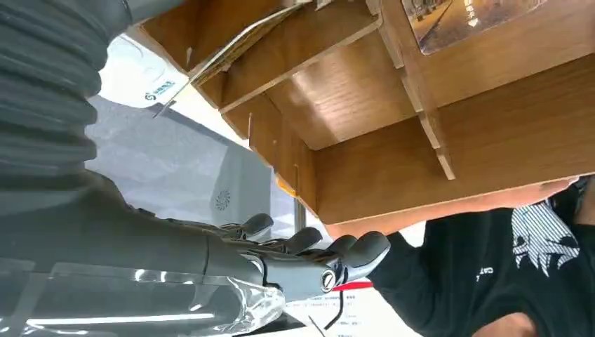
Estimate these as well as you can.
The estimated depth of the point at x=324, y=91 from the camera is 20 centimeters.
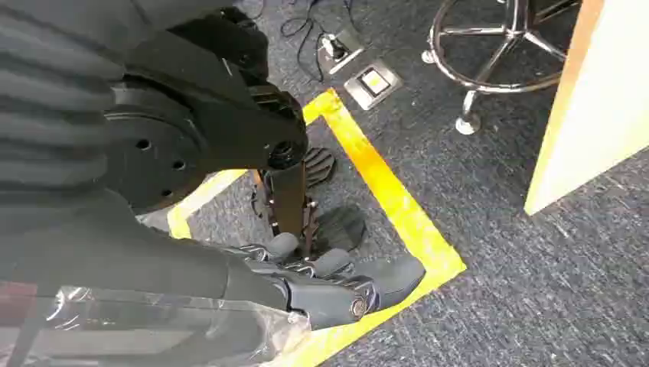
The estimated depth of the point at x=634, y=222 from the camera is 50 centimeters.
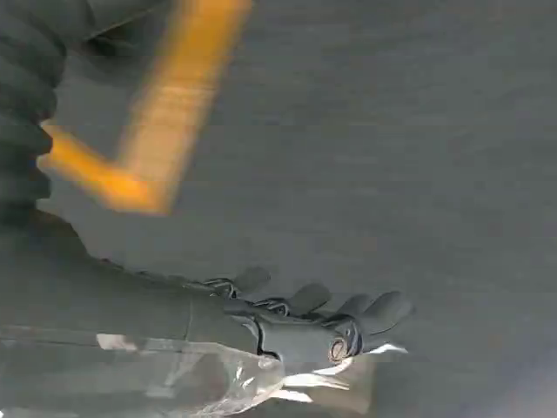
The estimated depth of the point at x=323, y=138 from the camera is 73 centimeters.
